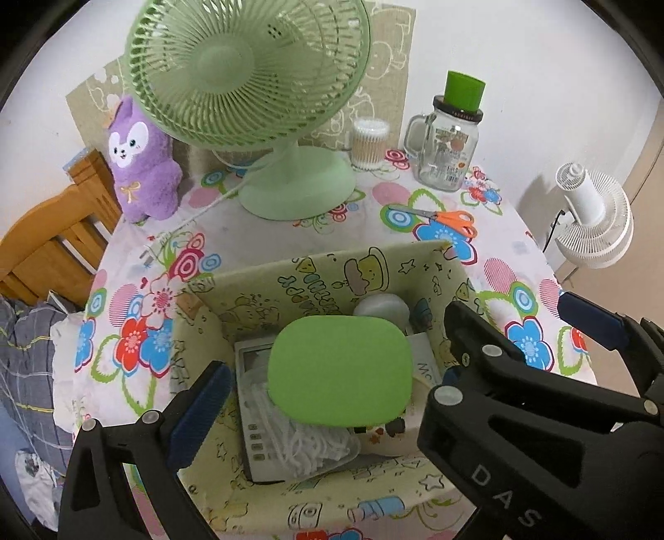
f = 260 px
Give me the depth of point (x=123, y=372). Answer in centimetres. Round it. 21 cm.
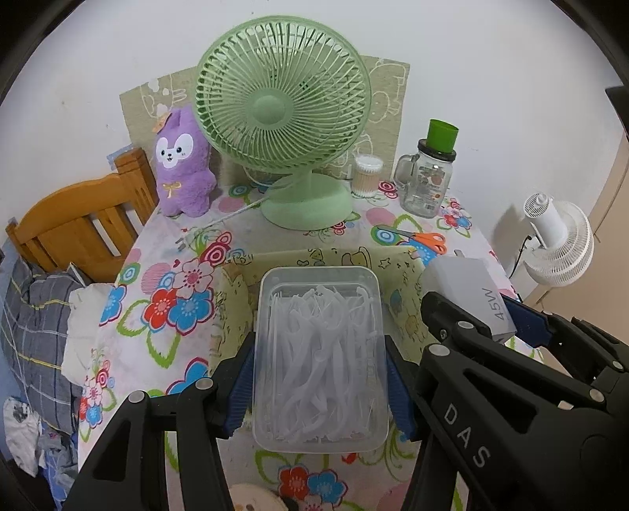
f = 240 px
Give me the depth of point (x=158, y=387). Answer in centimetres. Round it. 23 cm.
